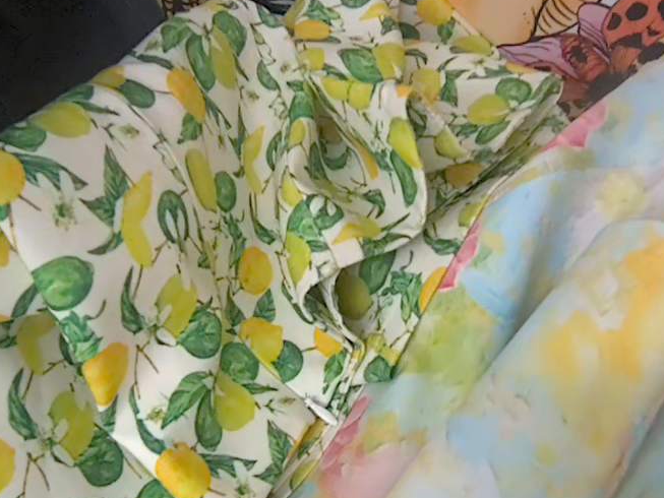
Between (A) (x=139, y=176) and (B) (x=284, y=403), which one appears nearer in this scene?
(A) (x=139, y=176)

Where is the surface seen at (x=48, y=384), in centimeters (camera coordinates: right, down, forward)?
(-10.5, 4.9, 25.8)

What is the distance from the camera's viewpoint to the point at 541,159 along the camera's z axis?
297mm

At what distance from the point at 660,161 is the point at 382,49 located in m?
0.140

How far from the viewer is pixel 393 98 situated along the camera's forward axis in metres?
0.296

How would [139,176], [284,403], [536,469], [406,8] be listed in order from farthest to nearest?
[406,8], [284,403], [139,176], [536,469]

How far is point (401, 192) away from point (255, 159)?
0.209 feet

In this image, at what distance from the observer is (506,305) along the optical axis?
0.922 ft

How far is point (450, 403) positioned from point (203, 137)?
141 mm

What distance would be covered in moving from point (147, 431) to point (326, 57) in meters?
0.174

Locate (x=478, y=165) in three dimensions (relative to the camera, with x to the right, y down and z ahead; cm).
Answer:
(7.0, -3.4, 32.9)

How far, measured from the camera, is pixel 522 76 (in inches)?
14.28

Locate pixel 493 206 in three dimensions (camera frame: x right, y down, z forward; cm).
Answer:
(7.0, -1.5, 29.6)

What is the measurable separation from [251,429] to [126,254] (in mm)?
83

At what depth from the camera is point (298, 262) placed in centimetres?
28.9

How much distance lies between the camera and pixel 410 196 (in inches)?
11.75

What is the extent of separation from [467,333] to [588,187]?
0.086m

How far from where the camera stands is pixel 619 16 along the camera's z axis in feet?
1.417

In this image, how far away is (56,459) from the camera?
25.9 cm

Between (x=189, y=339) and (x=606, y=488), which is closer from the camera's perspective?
(x=606, y=488)

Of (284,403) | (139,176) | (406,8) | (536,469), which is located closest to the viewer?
(536,469)

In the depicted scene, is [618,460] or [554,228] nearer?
[618,460]

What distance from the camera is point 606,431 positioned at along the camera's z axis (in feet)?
0.707
